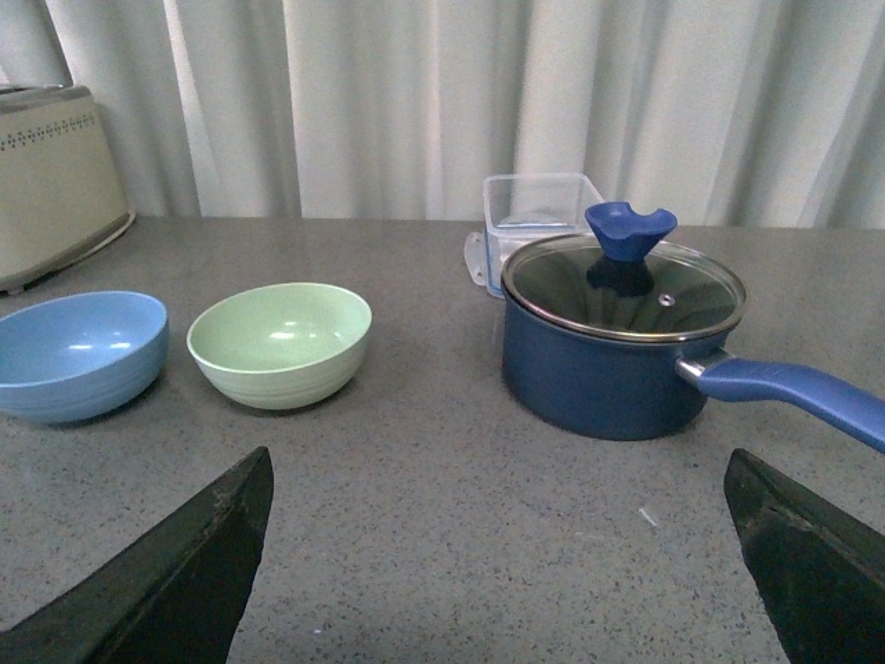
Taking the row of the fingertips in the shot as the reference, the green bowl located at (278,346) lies above it.
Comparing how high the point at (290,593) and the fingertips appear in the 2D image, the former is lower.
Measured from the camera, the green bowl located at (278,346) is 0.47 metres away.
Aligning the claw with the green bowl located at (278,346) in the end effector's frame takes 0.15 metres to the left and 0.17 metres down.
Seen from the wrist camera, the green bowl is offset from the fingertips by 0.15 metres to the left.
